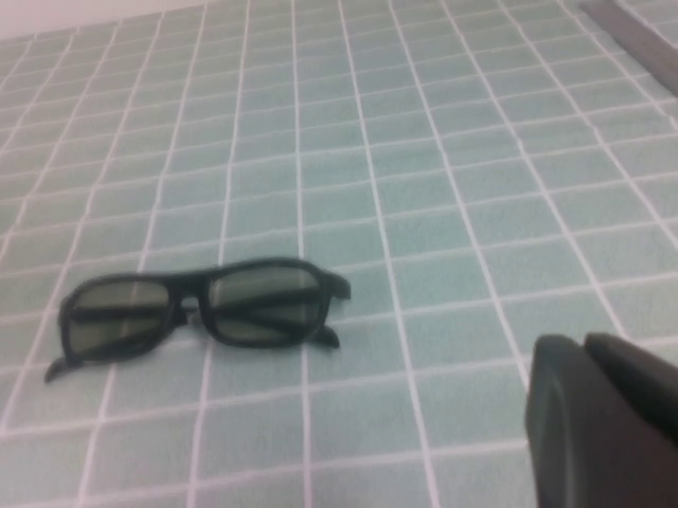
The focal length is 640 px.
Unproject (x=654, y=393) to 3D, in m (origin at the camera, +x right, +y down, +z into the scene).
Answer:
(0.047, 0.018, 0.095)

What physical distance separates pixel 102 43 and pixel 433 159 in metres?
0.464

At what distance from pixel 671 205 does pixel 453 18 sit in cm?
32.9

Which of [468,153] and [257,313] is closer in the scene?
[257,313]

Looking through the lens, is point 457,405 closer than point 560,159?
Yes

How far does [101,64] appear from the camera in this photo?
673 millimetres

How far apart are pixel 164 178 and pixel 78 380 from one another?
190mm

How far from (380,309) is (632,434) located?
0.256 meters

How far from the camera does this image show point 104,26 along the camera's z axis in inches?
30.08

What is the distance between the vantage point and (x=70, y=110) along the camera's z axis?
0.597m

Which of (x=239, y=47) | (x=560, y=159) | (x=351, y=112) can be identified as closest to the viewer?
(x=560, y=159)

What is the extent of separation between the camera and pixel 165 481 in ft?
0.923

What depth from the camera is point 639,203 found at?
0.371 meters

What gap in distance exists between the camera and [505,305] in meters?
0.327

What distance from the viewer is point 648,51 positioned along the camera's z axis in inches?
19.72

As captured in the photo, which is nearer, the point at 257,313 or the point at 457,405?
the point at 457,405

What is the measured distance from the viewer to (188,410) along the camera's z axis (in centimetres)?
30.9

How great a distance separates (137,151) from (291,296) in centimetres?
23.6

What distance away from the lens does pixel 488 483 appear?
0.843ft

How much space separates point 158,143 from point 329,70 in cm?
16.6

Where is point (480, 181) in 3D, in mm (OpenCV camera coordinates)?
(92, -55, 411)

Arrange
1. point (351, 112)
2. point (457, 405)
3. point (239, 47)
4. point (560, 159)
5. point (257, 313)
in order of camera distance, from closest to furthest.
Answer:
point (457, 405)
point (257, 313)
point (560, 159)
point (351, 112)
point (239, 47)

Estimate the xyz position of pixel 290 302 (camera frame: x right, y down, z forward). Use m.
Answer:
(-0.025, 0.019, 0.352)
